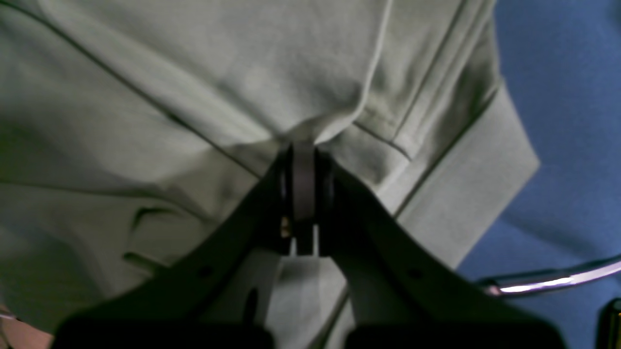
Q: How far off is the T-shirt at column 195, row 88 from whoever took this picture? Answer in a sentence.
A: The depth is 11.2 centimeters.
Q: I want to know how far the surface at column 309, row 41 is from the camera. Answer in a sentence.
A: I'd estimate 10.8 centimeters.
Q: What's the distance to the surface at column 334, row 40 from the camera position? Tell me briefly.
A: About 10.8 centimeters.
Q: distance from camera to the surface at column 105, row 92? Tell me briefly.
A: Roughly 11.2 centimeters from the viewpoint.
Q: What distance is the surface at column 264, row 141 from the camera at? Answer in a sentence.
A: It's 11.6 centimeters away.
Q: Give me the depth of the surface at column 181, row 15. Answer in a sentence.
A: It's about 10.6 centimeters away.
